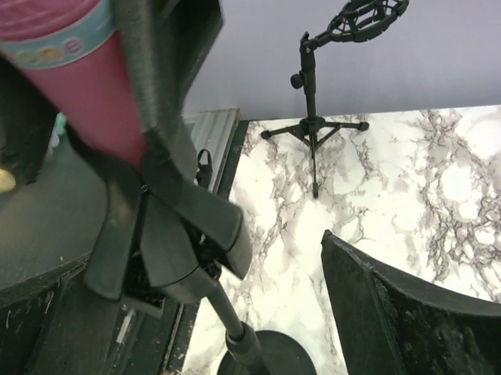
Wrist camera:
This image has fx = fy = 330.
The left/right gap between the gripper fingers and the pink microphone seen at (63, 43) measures 3.6 cm left.
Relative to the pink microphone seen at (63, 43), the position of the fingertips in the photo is lower.
